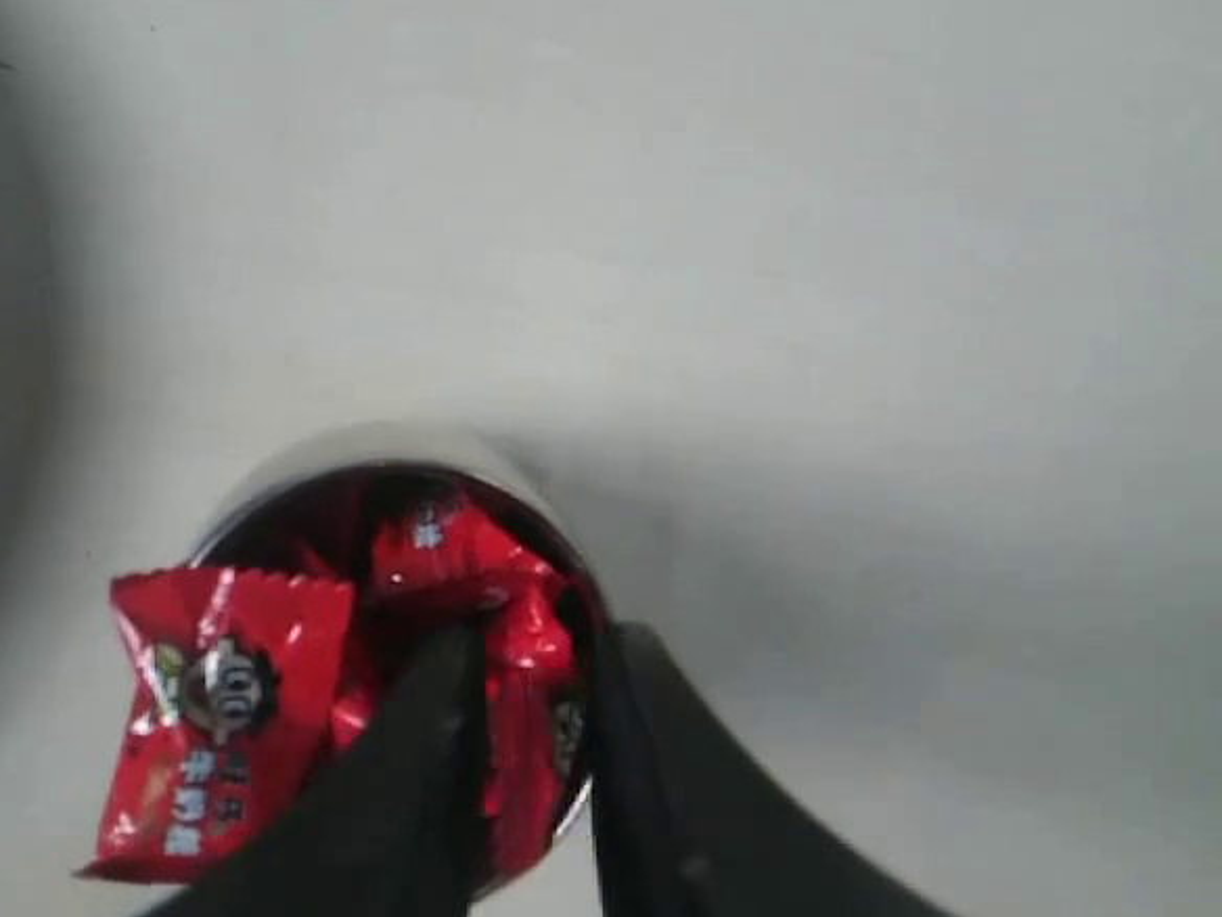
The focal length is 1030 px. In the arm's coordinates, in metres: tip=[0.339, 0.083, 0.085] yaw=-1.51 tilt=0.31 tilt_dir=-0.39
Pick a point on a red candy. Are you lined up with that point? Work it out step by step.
Red candy: at (233, 650)
Going straight down, the gripper lands at: (516, 634)
Offset right in the picture ≈ -0.038 m
Offset up in the picture ≈ 0.001 m
Picture right, in the arm's axes = (cos(yaw), sin(yaw)) = (cos(-1.51), sin(-1.51)) = (0.061, -0.998)
Picture up, in the arm's axes = (-sin(yaw), cos(yaw)) = (0.998, 0.061)
Move = offset right * picture right + offset up * picture up = -0.038 * (0.061, -0.998) + 0.001 * (0.998, 0.061) = (-0.001, 0.038) m
New position = tip + move = (0.339, 0.083) + (-0.001, 0.038) = (0.338, 0.121) m
Length of the move = sqrt((-0.001)^2 + 0.038^2) = 0.038 m
Lined up (within 0.02 m)? 0.038 >= 0.02, so no
